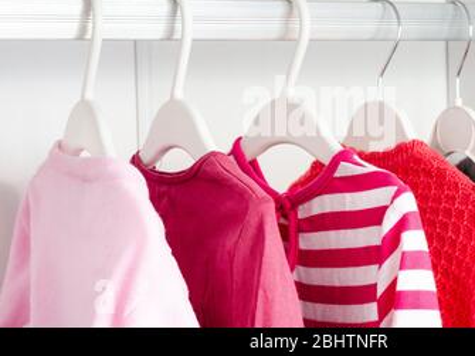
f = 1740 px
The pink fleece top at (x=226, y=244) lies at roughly 1554 millimeters from the camera.
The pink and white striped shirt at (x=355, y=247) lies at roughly 1616 millimeters from the camera.
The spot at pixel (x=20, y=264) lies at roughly 1702 millimeters from the camera.
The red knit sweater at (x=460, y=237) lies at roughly 1646 millimeters from the camera.
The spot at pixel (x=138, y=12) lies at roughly 1644 millimeters from the camera.
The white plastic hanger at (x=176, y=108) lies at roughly 1620 millimeters from the camera.
